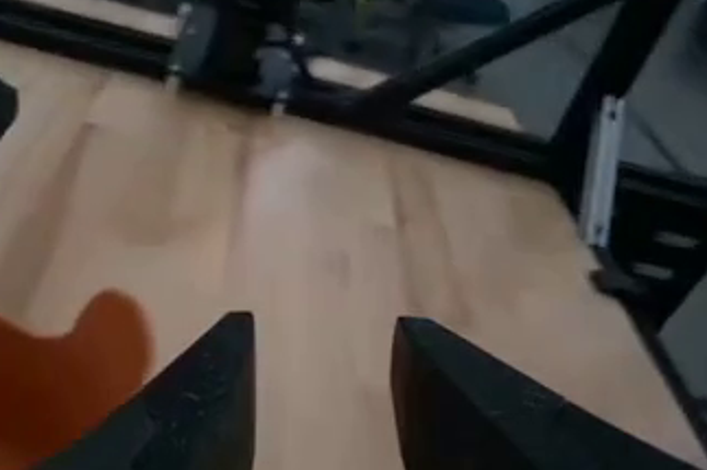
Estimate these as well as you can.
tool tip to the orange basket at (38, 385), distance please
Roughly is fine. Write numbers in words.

two hundred twenty-nine millimetres

